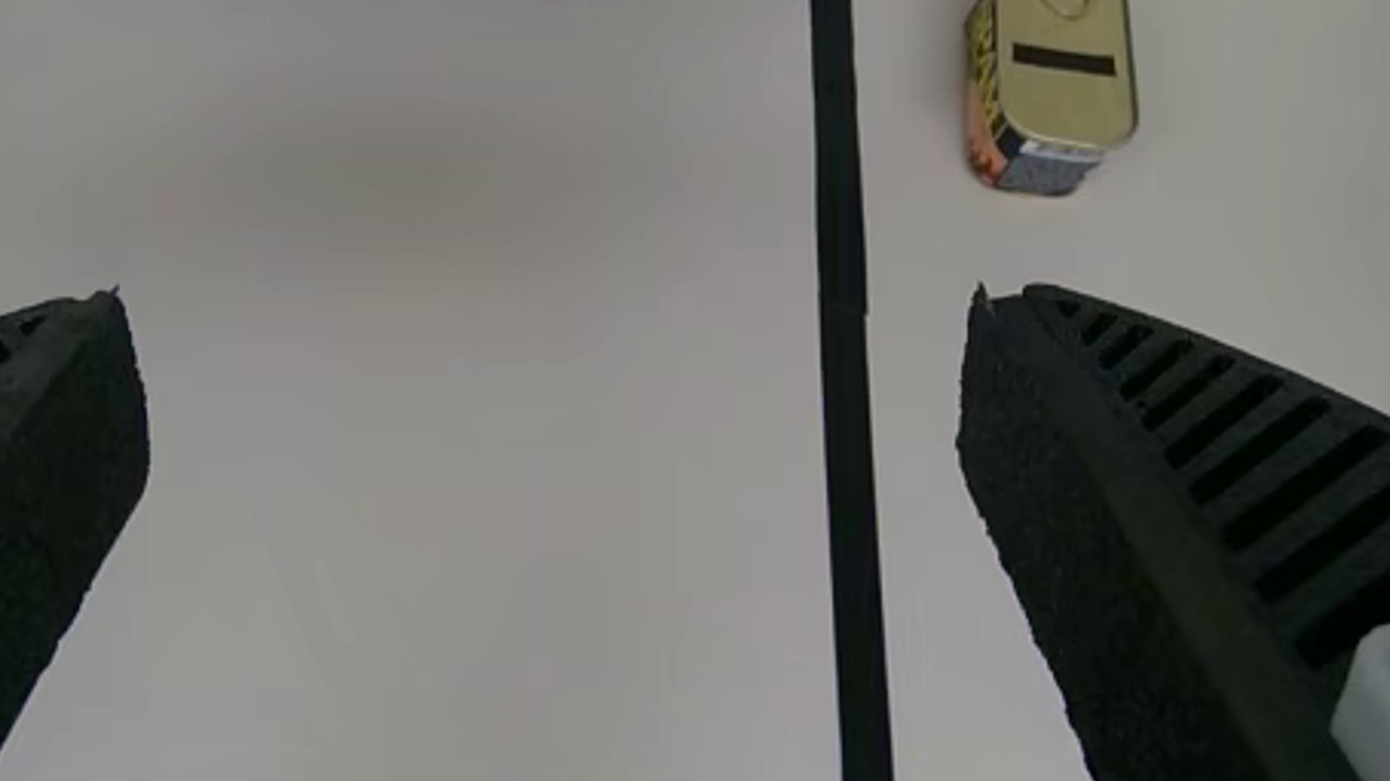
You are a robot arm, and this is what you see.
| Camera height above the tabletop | 43 centimeters. |
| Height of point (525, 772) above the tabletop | 0 centimeters. |
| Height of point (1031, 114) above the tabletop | 5 centimeters. |
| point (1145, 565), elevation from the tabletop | 36 centimeters. |
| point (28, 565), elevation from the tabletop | 34 centimeters. |
